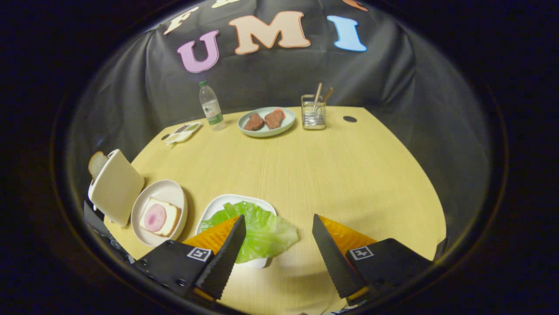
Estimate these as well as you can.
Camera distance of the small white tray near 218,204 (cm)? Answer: Maybe 25.9 centimetres.
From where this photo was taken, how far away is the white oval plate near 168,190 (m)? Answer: Close to 0.283 metres.
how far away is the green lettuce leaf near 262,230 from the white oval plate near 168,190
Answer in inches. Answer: Approximately 11.2 inches.
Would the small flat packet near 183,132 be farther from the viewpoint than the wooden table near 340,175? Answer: Yes.
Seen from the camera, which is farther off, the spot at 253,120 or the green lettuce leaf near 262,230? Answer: The spot at 253,120.
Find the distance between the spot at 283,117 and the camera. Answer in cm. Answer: Its depth is about 53.5 centimetres.
